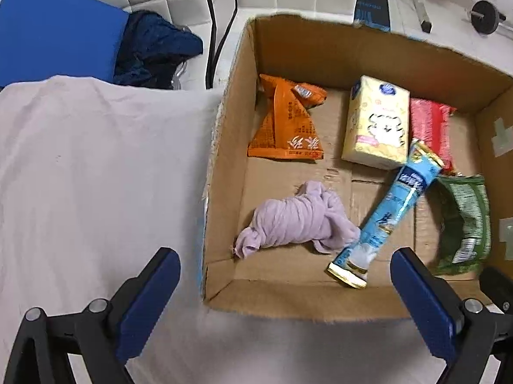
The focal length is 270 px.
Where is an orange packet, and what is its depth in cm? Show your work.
Location: (287, 135)
Endpoints: (285, 158), (292, 82)
Size in pixels = √((292 - 285)² + (158 - 82)²) = 76 px
Actual size ≈ 7.2 cm
Depth = focal length · actual size / size in pixels = 270 · 7.2 / 76 = 25.6 cm
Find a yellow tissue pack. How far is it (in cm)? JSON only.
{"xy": [377, 137], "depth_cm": 23.1}
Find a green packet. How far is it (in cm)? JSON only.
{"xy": [466, 230], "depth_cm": 21.0}
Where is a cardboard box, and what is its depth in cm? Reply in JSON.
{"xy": [285, 282], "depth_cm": 22.6}
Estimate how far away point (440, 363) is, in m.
0.211
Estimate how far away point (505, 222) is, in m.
0.216
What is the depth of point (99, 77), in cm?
50.2
